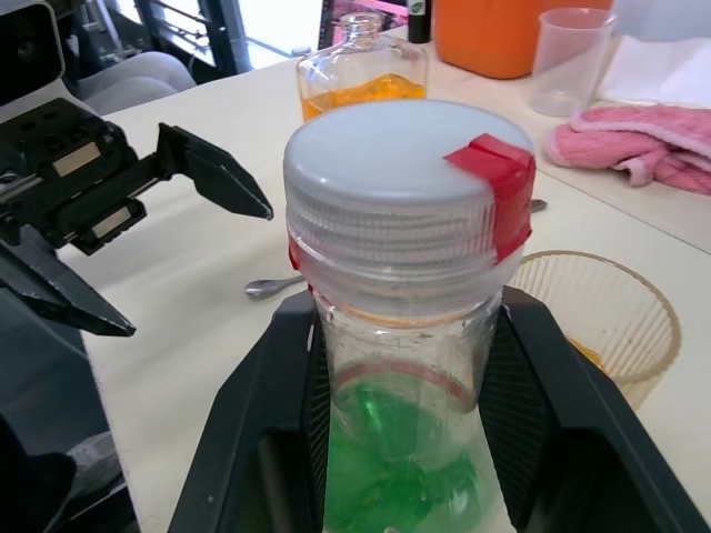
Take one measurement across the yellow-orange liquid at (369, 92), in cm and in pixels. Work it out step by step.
Physical size ≈ 8.6 cm
Edge pixels: (303, 106), (417, 83)
Apparent size = √((417 - 303)² + (106 - 83)²) = 116 px
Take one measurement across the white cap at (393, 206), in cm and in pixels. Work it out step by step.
Physical size ≈ 2.9 cm
Edge pixels: (287, 195), (494, 218)
Apparent size = √((494 - 287)² + (218 - 195)²) = 208 px
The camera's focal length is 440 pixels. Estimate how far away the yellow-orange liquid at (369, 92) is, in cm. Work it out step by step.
Distance = focal length · physical size / apparent size = 440 · 8.6 / 116 = 32.6 cm
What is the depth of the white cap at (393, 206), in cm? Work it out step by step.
Distance = focal length · physical size / apparent size = 440 · 2.9 / 208 = 6.1 cm
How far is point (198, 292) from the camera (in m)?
0.31
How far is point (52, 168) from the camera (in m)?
0.17
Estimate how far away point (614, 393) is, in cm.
6.0
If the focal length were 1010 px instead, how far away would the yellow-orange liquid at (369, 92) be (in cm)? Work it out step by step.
Distance = focal length · physical size / apparent size = 1010 · 8.6 / 116 = 74.9 cm
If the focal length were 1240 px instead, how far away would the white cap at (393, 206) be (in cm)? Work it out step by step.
Distance = focal length · physical size / apparent size = 1240 · 2.9 / 208 = 17.3 cm
